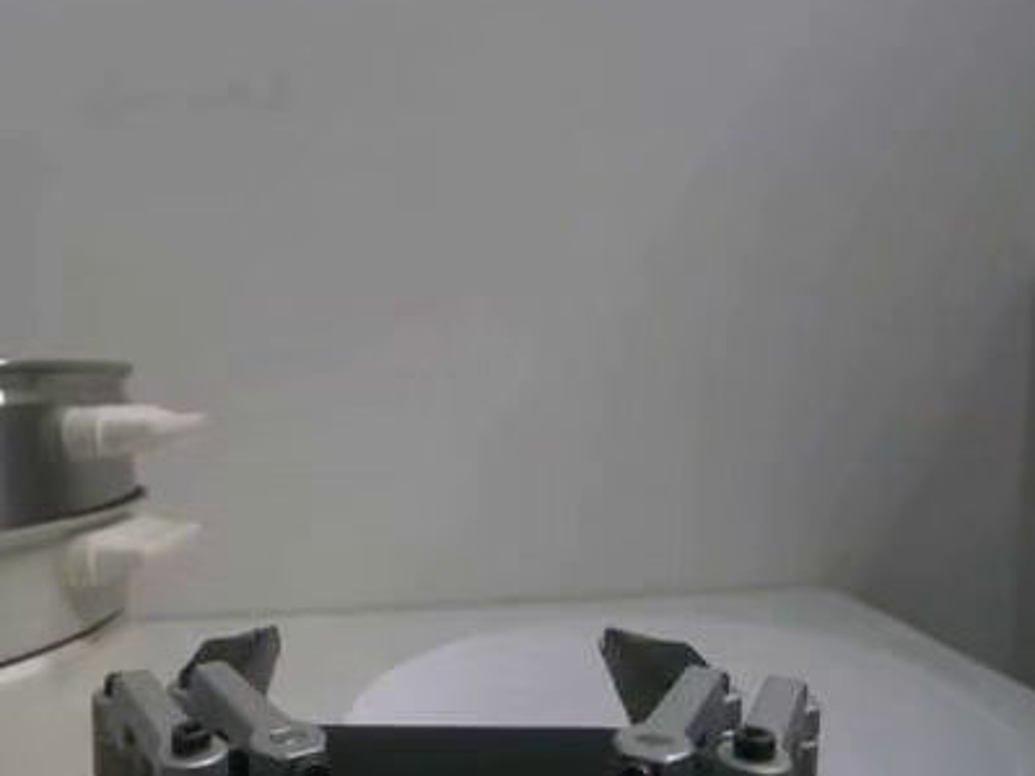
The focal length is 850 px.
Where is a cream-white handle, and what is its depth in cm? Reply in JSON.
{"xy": [102, 429], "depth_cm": 39.3}
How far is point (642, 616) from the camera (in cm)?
71.3
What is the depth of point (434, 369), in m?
0.761
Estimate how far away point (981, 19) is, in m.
0.737
